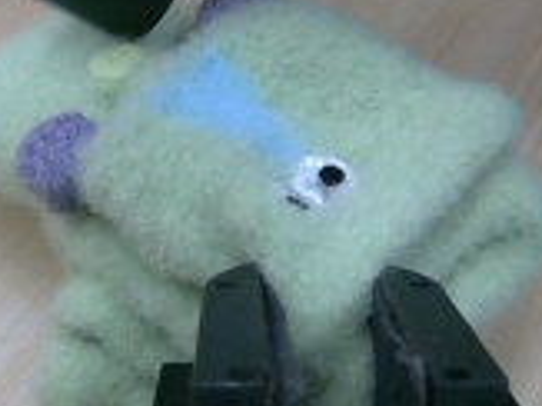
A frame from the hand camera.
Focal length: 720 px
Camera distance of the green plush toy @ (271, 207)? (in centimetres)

9.5 centimetres

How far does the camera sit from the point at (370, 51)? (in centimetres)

11.6 centimetres

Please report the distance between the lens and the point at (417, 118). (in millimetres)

105 millimetres

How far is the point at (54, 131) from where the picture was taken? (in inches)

4.1 inches

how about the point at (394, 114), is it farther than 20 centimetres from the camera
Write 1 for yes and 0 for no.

0

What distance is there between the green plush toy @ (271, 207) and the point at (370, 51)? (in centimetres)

3.6 centimetres

